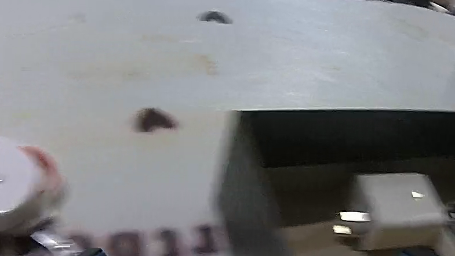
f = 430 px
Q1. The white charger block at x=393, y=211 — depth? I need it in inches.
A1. 9.5

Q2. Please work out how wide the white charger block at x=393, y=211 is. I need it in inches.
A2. 1.8

